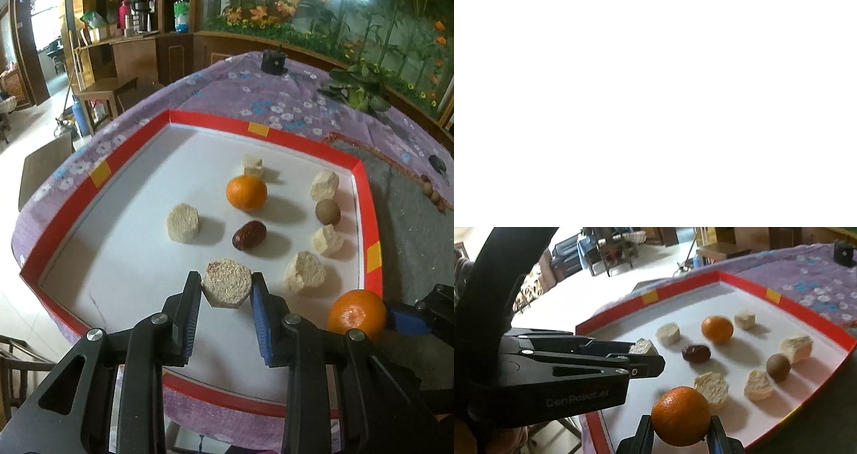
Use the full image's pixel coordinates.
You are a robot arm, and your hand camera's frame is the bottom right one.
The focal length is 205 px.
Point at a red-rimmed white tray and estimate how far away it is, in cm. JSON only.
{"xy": [850, 341], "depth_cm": 16.1}
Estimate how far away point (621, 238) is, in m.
2.53
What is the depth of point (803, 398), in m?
0.16
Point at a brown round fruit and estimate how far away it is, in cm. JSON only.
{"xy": [778, 367], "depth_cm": 16.4}
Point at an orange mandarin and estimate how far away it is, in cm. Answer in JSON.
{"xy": [681, 416], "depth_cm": 10.1}
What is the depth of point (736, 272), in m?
0.37
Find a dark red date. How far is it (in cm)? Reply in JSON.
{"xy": [697, 353], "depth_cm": 19.8}
